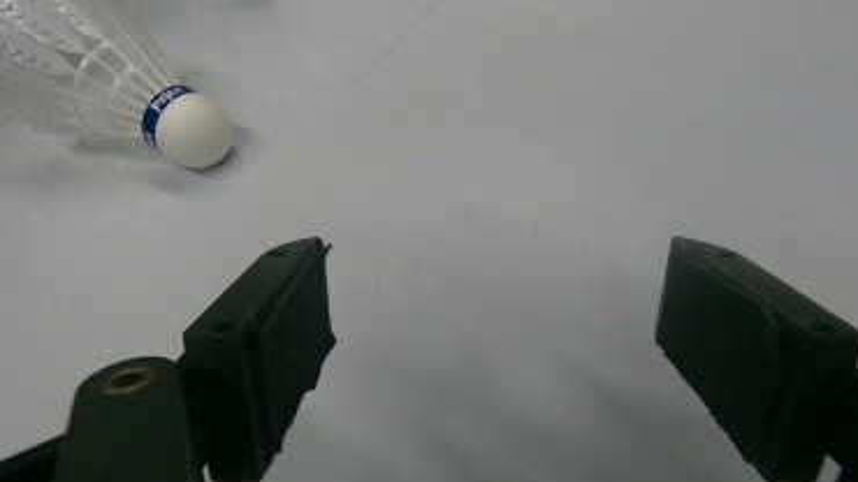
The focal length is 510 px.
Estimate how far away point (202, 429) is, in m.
0.065
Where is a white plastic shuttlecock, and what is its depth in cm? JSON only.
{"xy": [66, 59], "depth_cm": 16.7}
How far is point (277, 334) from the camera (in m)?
0.071
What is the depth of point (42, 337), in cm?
14.9
